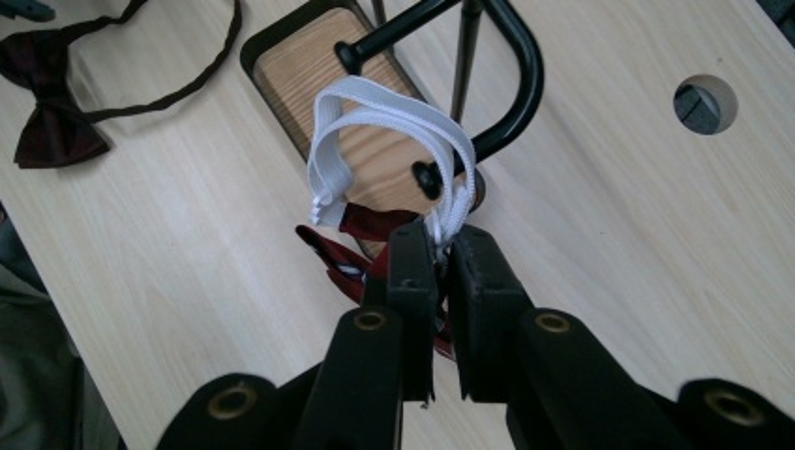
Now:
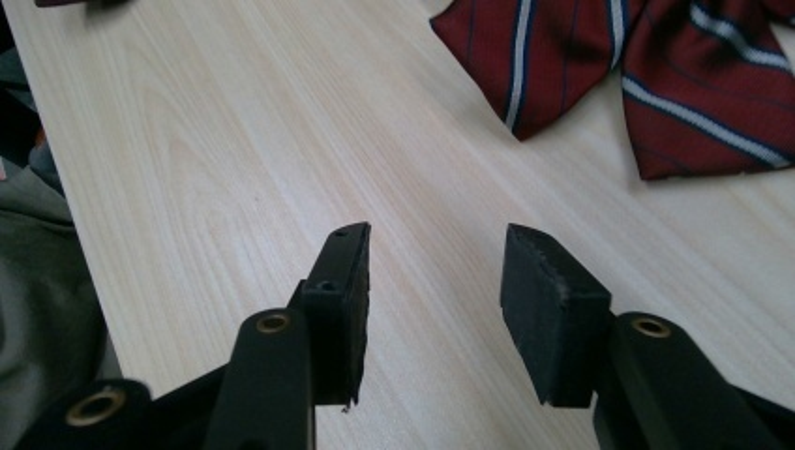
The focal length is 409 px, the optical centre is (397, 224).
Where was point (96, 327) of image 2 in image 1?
[74, 385]
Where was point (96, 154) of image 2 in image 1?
[82, 285]
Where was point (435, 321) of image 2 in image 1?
hidden
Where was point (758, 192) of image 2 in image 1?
hidden
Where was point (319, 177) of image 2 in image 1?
[250, 328]
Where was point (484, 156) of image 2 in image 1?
hidden
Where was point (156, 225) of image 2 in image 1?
[137, 346]
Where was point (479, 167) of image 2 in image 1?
hidden
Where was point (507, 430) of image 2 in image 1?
out of view
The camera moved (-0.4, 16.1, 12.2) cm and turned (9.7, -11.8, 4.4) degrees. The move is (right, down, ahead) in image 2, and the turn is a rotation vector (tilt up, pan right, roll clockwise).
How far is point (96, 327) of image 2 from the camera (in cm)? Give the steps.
In image 1: (74, 385)
Lens distortion: small
With the camera's turn undone = (74, 385) rotated by (-9.7, 11.8, -4.4) degrees = (188, 465)
Shift in y = 465 − 327 = 138 px
Pixels from centre = 465 − 224 = 241 px
Depth = (focal length × move down − pixels from centre × move ahead) ÷ shift = (409 × 16.1 − 241 × 12.2) ÷ 138 = (6584.9 − 2940.2) ÷ 138 = 3644.7 ÷ 138 = 26.4 cm
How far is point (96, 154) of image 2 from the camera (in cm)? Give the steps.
In image 1: (82, 285)
Lens distortion: small
With the camera's turn undone = (82, 285) rotated by (-9.7, 11.8, -4.4) degrees = (197, 366)
Shift in y = 366 − 154 = 212 px
Pixels from centre = 366 − 224 = 142 px
Depth = (focal length × move down − pixels from centre × move ahead) ÷ shift = (409 × 16.1 − 142 × 12.2) ÷ 212 = (6584.9 − 1732.4) ÷ 212 = 4852.5 ÷ 212 = 22.9 cm
